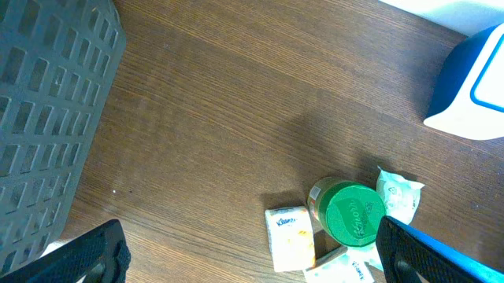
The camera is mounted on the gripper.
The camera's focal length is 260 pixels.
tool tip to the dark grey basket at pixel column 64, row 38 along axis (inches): 7
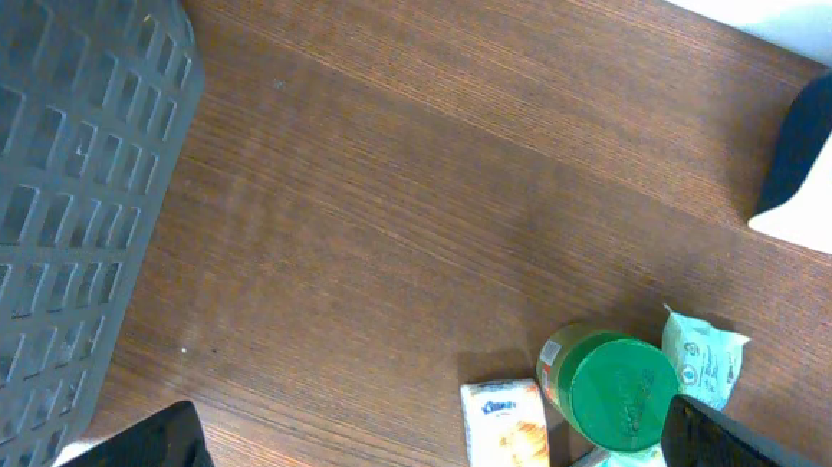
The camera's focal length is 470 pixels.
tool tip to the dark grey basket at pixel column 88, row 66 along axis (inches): 7
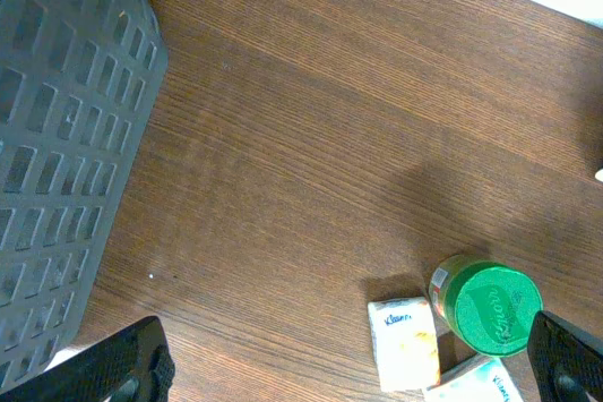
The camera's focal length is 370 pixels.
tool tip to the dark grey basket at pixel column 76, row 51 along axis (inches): 6
